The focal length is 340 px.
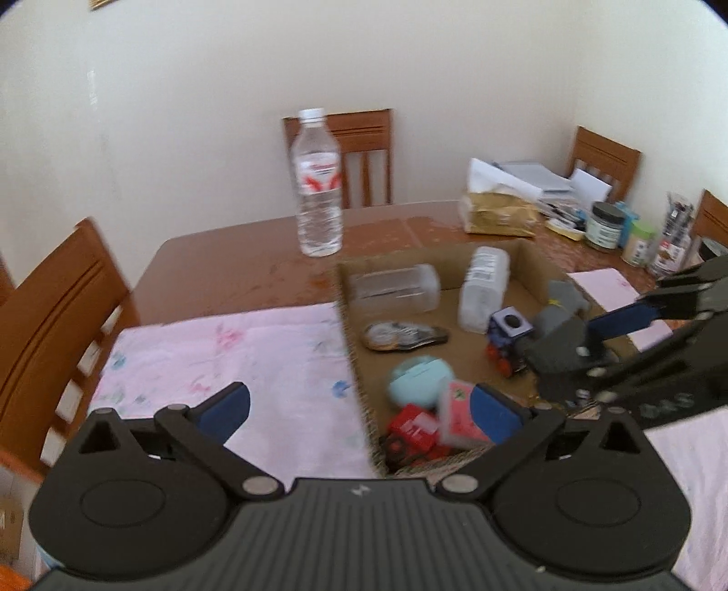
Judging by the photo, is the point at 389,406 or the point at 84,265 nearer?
the point at 389,406

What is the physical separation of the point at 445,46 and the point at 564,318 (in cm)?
120.6

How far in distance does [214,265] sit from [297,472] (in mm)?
379

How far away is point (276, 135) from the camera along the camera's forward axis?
3.553 ft

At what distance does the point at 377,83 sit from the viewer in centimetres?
103.3

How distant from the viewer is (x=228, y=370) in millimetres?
330

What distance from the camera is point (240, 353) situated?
348mm

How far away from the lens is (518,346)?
267 millimetres

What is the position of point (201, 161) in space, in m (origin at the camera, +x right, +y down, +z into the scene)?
(-0.585, -0.532, 1.072)

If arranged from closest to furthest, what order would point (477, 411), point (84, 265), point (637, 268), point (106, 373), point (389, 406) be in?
point (477, 411), point (389, 406), point (106, 373), point (84, 265), point (637, 268)

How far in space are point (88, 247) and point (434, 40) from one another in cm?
125.7

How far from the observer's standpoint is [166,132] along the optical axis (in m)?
0.970

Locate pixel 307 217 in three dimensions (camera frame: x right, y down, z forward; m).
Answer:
(-0.076, -0.128, 0.476)

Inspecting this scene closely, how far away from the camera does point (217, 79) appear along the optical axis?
0.908 m

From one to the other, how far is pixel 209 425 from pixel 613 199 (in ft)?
4.908

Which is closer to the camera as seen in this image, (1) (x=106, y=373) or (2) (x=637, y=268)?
(1) (x=106, y=373)

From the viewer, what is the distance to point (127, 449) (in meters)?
0.062

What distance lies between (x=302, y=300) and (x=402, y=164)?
1005mm

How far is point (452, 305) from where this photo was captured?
0.387 m

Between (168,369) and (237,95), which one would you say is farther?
(237,95)

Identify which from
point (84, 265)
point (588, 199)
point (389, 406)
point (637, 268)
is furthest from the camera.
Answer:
point (588, 199)

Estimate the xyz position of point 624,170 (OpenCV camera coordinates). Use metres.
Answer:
(1.032, -0.529, 0.945)

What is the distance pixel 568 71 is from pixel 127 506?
5.824 ft
